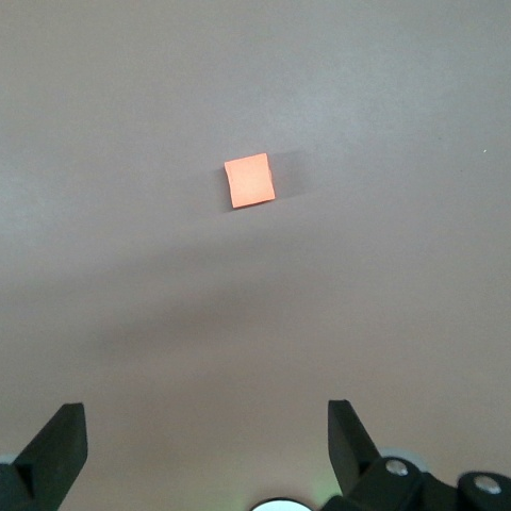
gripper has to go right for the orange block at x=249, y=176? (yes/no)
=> Yes
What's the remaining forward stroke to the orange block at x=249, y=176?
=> 16 in
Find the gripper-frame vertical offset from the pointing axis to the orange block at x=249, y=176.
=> Up by 5 in
